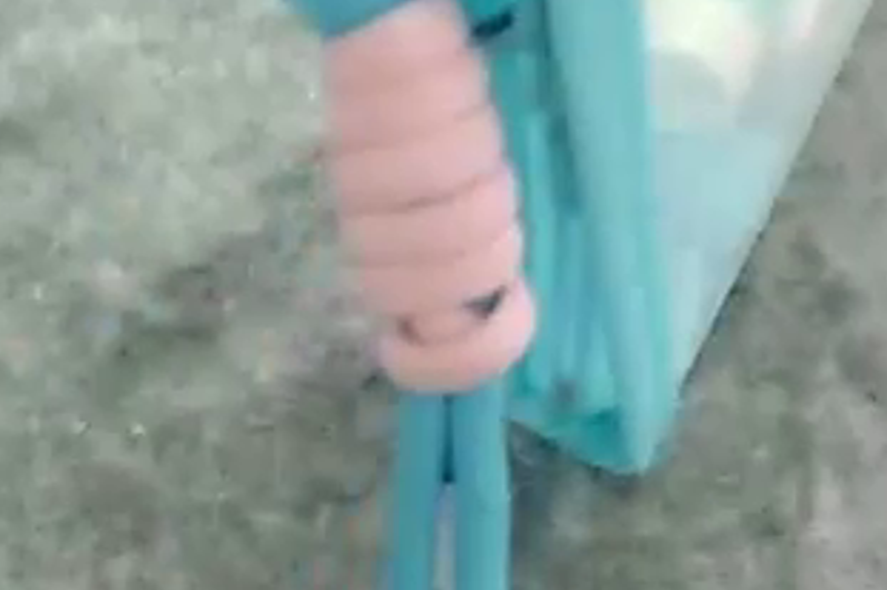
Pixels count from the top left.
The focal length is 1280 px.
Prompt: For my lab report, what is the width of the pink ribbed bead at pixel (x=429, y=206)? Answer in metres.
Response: Approx. 0.016 m

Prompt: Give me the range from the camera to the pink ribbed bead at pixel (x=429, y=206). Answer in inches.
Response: Approx. 4.5 in

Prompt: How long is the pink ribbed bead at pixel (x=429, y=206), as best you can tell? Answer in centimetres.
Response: Approx. 3.5 cm

